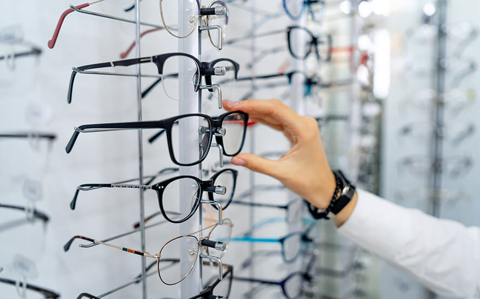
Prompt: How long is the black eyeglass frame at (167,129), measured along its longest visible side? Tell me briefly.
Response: around 12.8 cm

